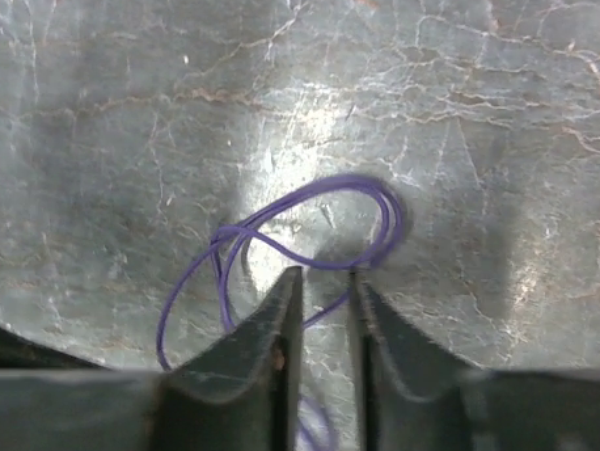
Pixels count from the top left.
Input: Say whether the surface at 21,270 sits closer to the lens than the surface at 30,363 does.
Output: no
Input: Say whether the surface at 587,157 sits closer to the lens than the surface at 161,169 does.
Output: yes
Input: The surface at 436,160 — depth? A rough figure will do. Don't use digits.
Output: fourteen centimetres
